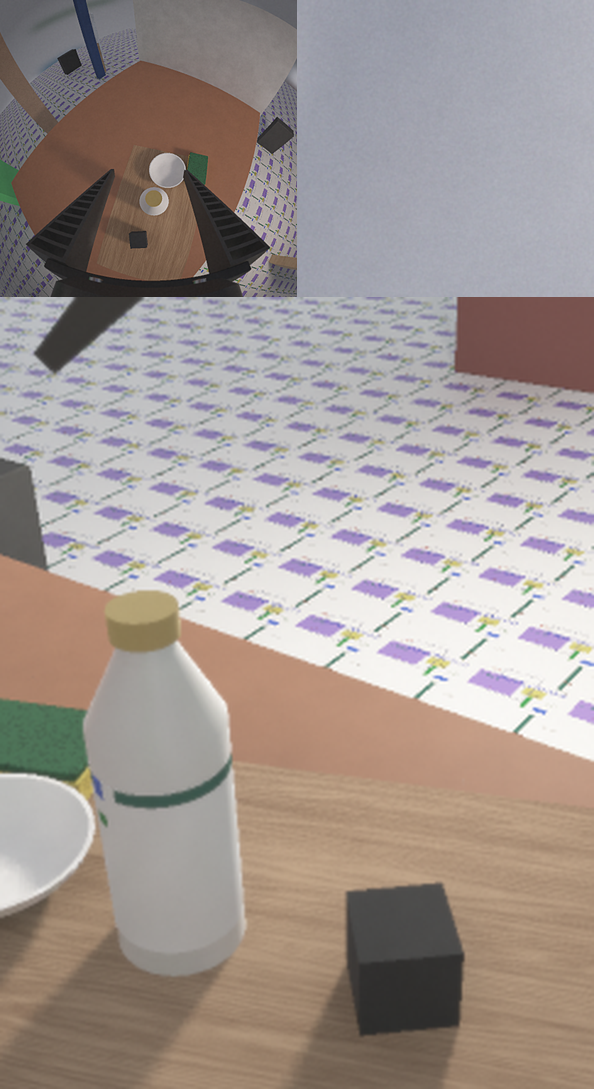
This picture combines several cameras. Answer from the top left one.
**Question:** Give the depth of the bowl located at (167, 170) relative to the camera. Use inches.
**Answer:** About 16.8 inches.

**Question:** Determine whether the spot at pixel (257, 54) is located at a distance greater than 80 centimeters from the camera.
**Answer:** Nope.

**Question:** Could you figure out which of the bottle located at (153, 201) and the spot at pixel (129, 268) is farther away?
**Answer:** The spot at pixel (129, 268).

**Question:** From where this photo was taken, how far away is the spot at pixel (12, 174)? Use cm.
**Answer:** About 96.3 centimeters.

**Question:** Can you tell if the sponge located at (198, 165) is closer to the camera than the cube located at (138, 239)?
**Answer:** Nope.

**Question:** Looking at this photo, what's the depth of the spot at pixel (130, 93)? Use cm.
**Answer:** About 62.4 centimeters.

